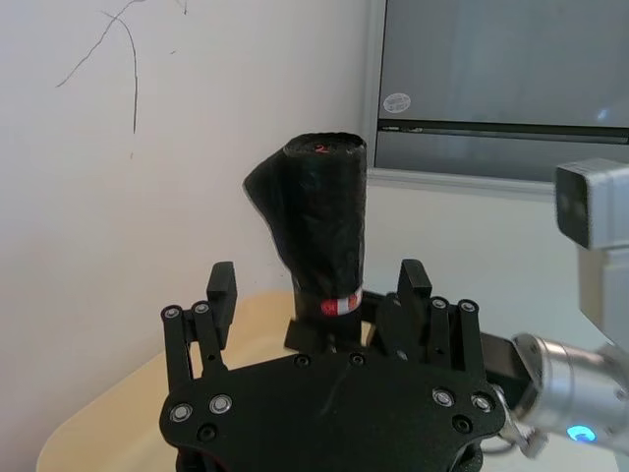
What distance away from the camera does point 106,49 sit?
34.4 cm

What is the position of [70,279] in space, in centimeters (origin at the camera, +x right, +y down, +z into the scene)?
(-22.7, 4.6, 35.4)

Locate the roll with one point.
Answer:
(324, 226)

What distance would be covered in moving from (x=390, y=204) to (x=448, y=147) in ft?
1.066

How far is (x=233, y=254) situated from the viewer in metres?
0.565

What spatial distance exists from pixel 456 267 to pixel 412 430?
1.934ft

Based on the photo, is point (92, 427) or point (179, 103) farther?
point (179, 103)

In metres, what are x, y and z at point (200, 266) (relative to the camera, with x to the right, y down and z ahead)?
(-0.151, 0.048, 0.508)

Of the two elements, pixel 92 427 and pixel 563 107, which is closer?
pixel 92 427

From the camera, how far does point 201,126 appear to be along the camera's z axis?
46.4cm

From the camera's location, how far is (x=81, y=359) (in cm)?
37.9

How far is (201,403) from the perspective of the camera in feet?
0.348

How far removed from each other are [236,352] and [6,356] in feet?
0.851

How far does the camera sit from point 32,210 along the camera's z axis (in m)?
0.314

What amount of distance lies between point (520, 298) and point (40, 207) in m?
0.656

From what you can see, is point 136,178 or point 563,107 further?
point 563,107

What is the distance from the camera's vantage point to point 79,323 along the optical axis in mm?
369

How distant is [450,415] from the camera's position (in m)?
0.103
